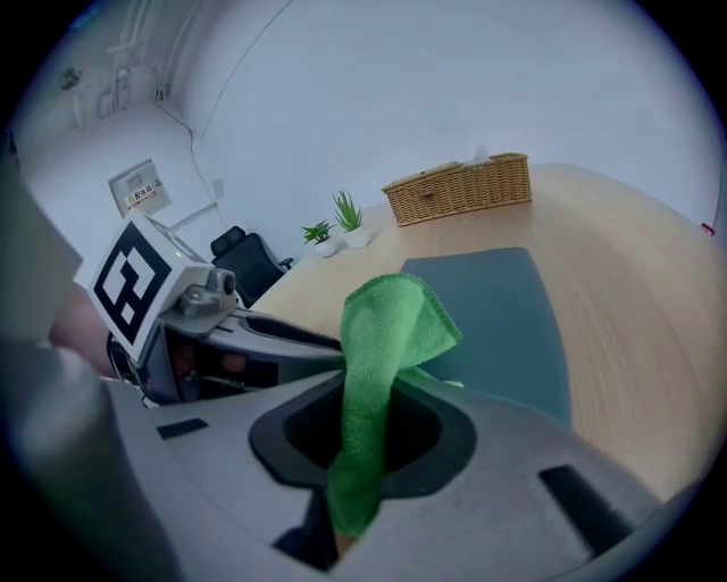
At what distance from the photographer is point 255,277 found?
1469 mm

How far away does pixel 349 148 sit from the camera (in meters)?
0.758

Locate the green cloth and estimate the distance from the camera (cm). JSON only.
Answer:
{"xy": [392, 324], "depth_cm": 9.0}

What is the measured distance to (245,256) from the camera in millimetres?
1437

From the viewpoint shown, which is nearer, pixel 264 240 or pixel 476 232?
pixel 476 232

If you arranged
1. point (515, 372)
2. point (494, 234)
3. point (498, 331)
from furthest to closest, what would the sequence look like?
point (494, 234)
point (498, 331)
point (515, 372)

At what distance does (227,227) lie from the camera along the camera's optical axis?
1.453m

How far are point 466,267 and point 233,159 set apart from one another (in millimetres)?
1875

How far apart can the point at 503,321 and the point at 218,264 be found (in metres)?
1.898

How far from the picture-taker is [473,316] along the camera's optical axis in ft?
0.406

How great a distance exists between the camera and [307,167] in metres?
0.910

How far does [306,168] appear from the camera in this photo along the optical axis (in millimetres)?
918

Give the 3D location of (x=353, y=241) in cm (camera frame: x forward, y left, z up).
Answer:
(38.8, 2.9, 10.3)

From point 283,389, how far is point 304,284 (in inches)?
12.40

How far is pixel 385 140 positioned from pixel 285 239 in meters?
1.132

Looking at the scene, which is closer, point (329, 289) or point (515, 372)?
point (515, 372)

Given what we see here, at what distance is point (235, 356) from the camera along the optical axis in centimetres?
8.6

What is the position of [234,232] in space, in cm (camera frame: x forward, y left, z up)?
(139.2, 129.1, 52.6)
